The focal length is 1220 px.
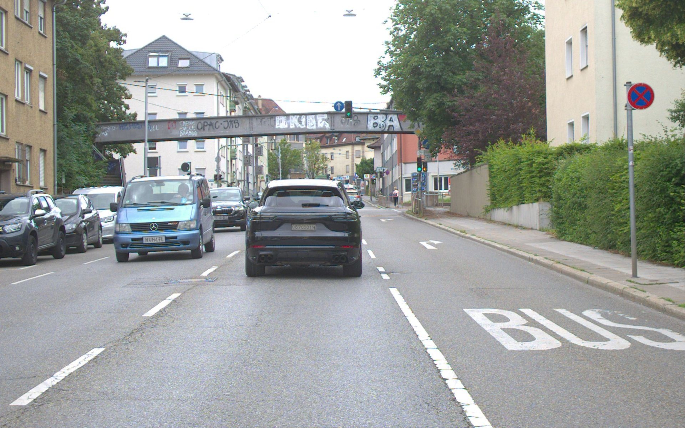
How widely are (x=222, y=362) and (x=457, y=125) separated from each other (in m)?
47.4

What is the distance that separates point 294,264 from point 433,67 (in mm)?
37941

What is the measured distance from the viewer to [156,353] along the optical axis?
11383 mm

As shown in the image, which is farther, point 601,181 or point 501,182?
point 501,182

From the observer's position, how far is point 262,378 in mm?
9802

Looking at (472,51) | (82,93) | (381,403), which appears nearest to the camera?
(381,403)

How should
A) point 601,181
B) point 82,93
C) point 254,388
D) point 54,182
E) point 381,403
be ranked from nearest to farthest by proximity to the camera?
point 381,403, point 254,388, point 601,181, point 54,182, point 82,93

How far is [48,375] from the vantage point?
391 inches

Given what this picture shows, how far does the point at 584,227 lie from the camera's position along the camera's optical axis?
29.5m

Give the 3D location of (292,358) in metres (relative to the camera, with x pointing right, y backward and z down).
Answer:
(-0.43, -11.02, 1.34)

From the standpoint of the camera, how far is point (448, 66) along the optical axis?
5581 cm

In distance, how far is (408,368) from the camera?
1035cm

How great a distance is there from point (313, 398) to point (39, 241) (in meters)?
18.9

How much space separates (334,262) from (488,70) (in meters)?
33.9

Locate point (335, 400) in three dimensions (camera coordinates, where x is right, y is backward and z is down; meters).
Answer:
(-0.03, -8.76, 1.36)

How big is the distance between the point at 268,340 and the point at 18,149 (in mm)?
30294

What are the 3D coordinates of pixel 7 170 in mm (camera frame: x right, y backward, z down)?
(-10685, -39294, -1247)

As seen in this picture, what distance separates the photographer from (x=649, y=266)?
68.7ft

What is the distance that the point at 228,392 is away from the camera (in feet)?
29.7

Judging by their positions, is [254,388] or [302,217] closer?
[254,388]

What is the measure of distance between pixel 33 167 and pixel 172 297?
2696 centimetres

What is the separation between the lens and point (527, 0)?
190 ft
